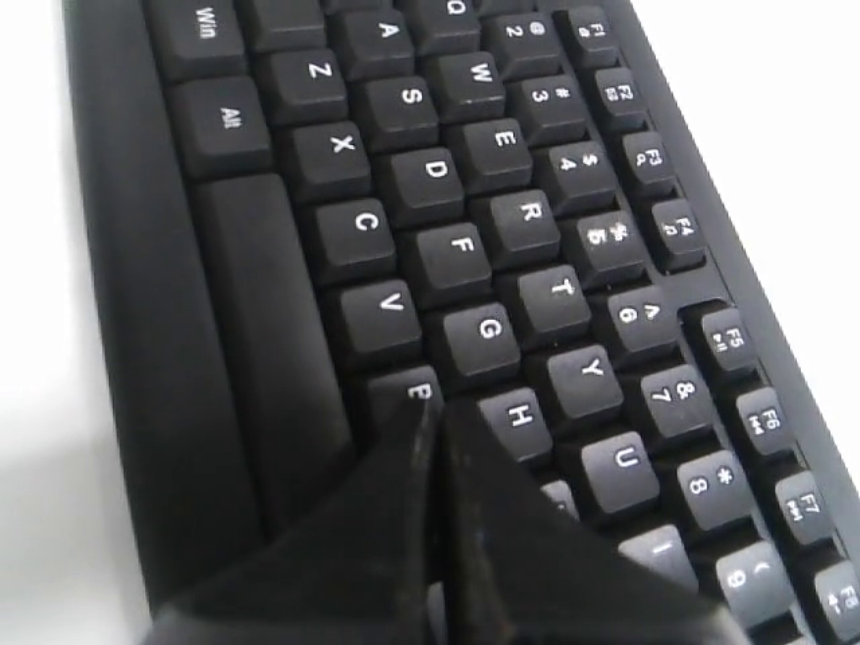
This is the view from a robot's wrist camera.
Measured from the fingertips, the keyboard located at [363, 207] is 59 mm away.
